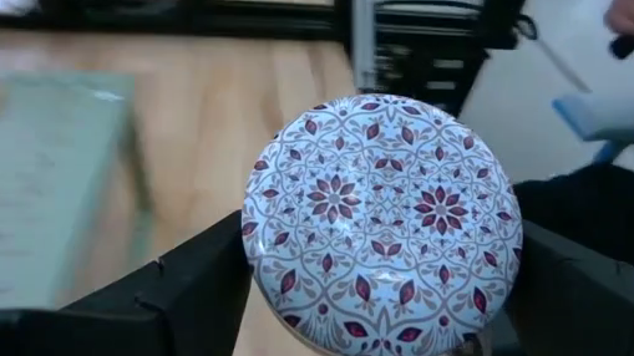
Prompt: What distance is the round pink-lavender patterned holder seen at [381, 222] from the robot's fingertips? Round it.
Response: 3 cm

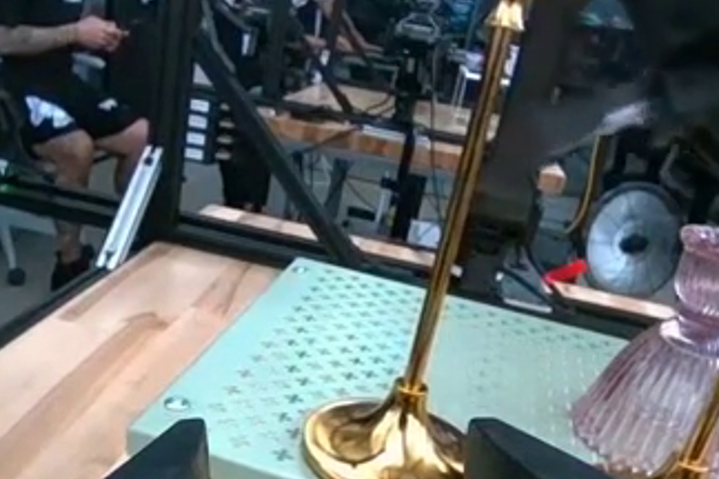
Prompt: What distance is the gold stem seen at [695, 460] from the robot's fingertips? Round it.
Response: 18 cm

